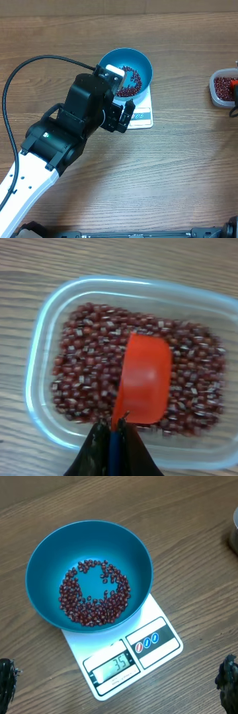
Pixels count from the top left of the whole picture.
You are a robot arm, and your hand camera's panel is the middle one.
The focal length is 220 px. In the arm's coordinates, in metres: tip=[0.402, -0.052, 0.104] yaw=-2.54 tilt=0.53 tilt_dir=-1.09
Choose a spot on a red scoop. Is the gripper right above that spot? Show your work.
Red scoop: pixel (141, 379)
Spot straight below the gripper: (114, 411)
Error right in the picture ≈ 0.016 m
Error up in the picture ≈ 0.023 m
Picture right, in the arm's axes = (cos(yaw), sin(yaw)) = (cos(-2.54), sin(-2.54)) = (-0.824, -0.566)
Picture up, in the arm's axes = (-sin(yaw), cos(yaw)) = (0.566, -0.824)
Move = error right · picture right + error up · picture up = 0.016 · (-0.824, -0.566) + 0.023 · (0.566, -0.824) = (0.000, -0.028) m
Goal = tip + move = (0.402, -0.052) + (0.000, -0.028) = (0.402, -0.080) m
Length of the move = √(0.000² + (-0.028)²) = 0.028 m
Lined up (within 0.02 m)? 0.028 ≥ 0.02, so no
